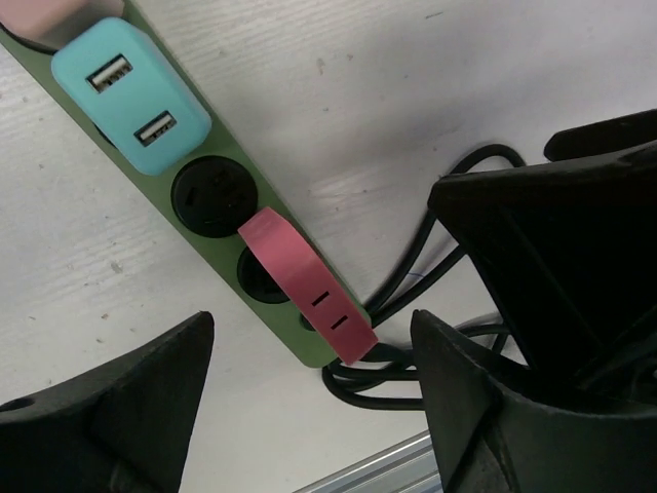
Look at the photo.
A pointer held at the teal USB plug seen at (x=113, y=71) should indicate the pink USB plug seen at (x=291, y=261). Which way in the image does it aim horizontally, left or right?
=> right
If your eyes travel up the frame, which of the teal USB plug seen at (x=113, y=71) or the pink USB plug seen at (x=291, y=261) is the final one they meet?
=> the teal USB plug
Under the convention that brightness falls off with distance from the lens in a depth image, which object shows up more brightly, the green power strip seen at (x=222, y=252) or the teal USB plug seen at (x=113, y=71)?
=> the teal USB plug
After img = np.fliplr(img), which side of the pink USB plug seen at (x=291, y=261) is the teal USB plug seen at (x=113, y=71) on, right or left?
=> right
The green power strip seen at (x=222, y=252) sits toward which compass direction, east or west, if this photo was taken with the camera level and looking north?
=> west
